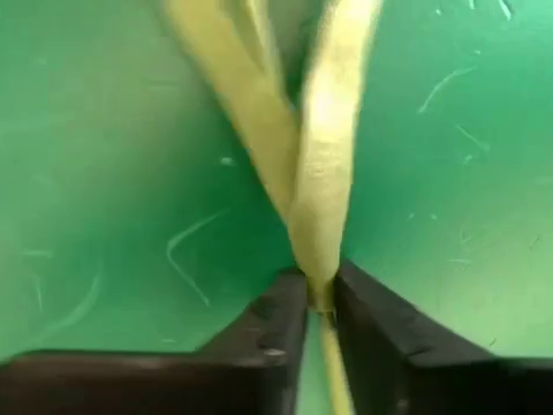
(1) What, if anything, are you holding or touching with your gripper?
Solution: My jaws are closed around the narrow part of a pale yellow-green, branching strip.
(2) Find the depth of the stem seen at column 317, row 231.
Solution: 0.096 metres
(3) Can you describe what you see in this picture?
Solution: A pale yellow-green, strip-like piece that splits into branches lies over a scratched green surface, with dark gripper jaws around its narrow part.
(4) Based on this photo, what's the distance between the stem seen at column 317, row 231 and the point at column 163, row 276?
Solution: 0.042 metres
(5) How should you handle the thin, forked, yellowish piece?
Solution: Gently, without crushing or bending it.
